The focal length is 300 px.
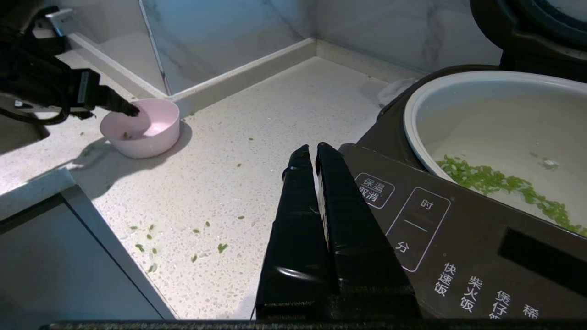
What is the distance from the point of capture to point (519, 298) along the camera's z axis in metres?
0.13

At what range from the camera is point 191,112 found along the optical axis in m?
0.55

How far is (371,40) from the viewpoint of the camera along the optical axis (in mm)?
637

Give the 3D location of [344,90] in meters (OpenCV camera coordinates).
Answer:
(0.095, -0.162, 0.613)

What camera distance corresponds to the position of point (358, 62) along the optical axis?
2.193 ft

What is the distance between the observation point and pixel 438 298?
0.13m

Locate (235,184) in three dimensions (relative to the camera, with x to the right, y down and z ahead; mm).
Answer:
(-91, 23, 423)

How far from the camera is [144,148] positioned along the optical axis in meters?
0.44

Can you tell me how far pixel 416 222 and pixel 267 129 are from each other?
392 mm

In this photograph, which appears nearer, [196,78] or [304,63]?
[196,78]

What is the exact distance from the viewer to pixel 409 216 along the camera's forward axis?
15.7 centimetres

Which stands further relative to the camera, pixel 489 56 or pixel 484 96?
pixel 489 56

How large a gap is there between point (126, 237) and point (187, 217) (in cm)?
7.4

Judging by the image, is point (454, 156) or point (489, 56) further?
point (489, 56)

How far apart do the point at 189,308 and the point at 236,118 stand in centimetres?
33.5

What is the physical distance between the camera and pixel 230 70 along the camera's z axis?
23.09 inches

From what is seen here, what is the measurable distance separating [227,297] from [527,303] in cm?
26.2
